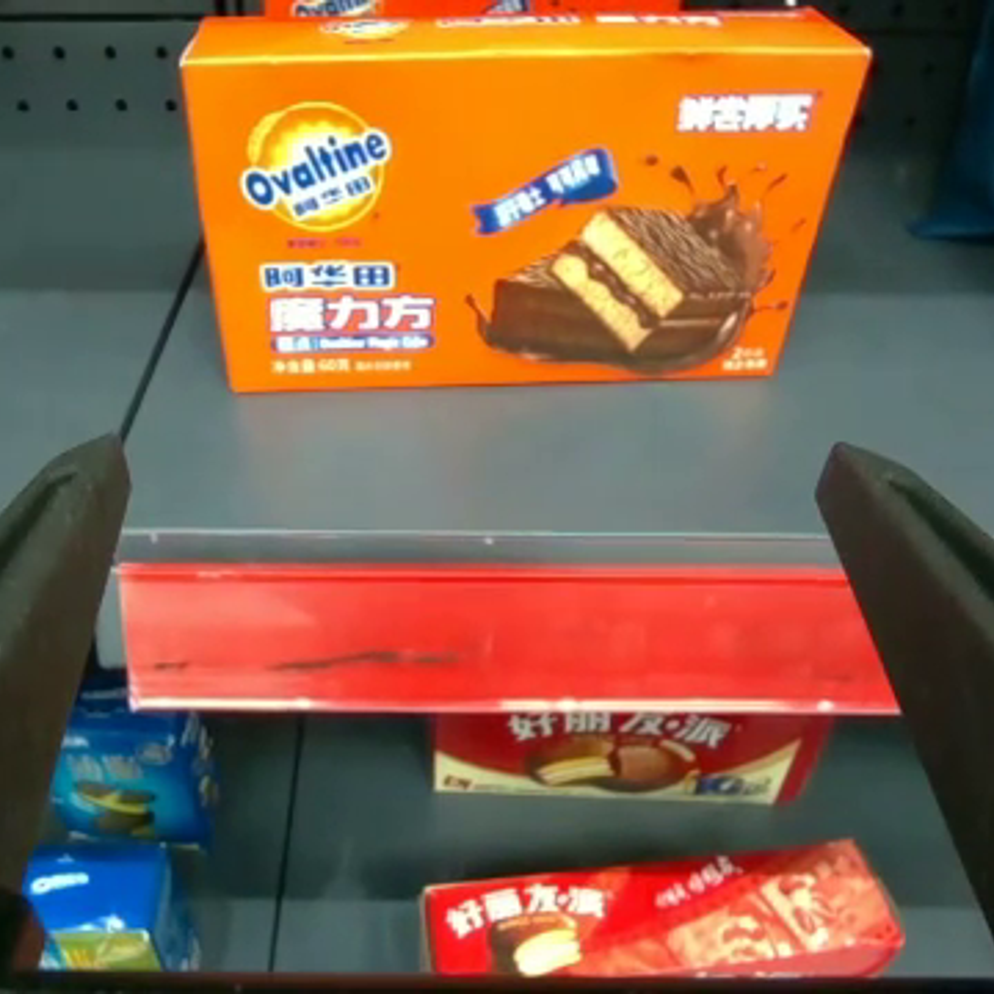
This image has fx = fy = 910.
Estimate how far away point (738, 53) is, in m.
0.276
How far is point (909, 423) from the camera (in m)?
0.302
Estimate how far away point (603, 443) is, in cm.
29.7
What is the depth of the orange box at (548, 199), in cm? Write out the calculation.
Actual size ~ 21.1 cm
Opposite edges: (202, 206), (826, 194)
Size in the image = sqrt((826 - 202)**2 + (206 - 194)**2) = 624 px
Depth = focal length * actual size / size in the image = 910 * 21.1 / 624 = 30.8 cm
